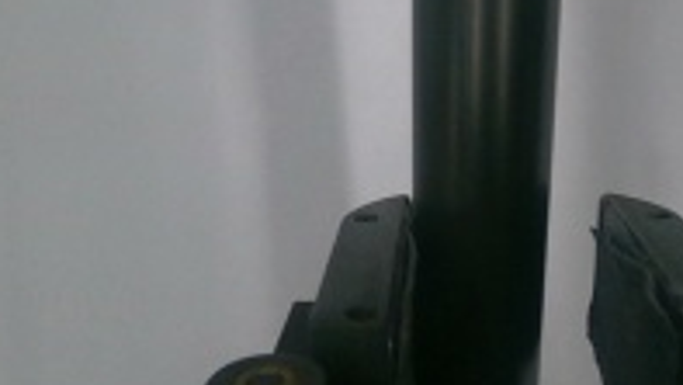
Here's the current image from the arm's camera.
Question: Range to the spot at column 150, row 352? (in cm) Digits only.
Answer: 17.5

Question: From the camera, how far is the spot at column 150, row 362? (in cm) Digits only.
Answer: 17.5

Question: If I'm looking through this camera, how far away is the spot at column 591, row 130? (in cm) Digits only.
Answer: 15.8

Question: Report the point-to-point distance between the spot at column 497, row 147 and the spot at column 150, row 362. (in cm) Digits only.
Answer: 11.5

